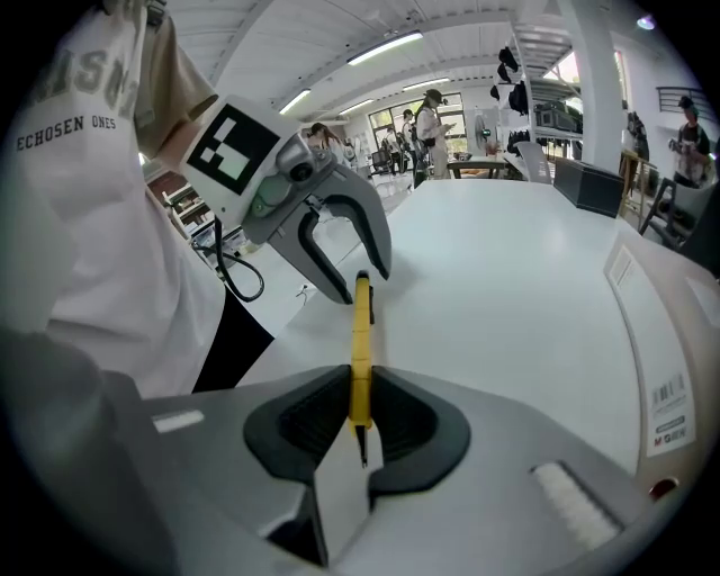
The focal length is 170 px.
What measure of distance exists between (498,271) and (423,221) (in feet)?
0.58

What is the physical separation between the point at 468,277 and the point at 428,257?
0.208 ft

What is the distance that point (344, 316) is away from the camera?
0.18 m

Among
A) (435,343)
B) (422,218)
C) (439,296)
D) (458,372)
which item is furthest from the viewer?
(422,218)

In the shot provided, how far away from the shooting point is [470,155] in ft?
4.64

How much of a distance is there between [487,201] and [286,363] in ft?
1.53

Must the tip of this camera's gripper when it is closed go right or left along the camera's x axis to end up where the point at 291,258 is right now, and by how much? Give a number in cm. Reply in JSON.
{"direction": "left", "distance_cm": 5.5}

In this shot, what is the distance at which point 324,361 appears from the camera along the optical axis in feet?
0.47

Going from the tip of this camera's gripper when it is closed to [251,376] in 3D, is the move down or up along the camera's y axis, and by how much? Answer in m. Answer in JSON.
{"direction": "down", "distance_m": 0.046}

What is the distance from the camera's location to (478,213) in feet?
0.92

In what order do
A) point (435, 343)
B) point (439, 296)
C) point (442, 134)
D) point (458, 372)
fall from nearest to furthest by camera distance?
point (458, 372)
point (435, 343)
point (439, 296)
point (442, 134)

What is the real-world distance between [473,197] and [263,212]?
0.43m

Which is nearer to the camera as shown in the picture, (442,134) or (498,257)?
(498,257)

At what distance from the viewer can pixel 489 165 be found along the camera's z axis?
50.06 inches

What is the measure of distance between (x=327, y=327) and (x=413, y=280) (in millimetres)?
112

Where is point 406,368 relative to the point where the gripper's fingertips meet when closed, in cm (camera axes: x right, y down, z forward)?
(4.1, 1.7, 1.9)

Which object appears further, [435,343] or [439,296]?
[439,296]

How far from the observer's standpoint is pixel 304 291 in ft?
4.98

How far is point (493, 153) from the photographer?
1.25 metres

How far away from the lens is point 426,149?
4.836 ft

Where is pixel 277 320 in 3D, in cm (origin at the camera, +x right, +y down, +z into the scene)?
(-77.3, 33.3, 137.3)

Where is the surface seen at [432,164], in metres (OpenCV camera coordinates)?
(0.752, -1.311, 1.589)

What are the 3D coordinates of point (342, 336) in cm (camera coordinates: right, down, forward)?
(-2.2, 5.3, 16.0)

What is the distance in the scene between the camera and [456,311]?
15.1 centimetres

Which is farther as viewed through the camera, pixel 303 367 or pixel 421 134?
pixel 421 134

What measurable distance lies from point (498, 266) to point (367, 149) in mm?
7123

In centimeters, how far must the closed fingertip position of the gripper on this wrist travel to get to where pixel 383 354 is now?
4.2
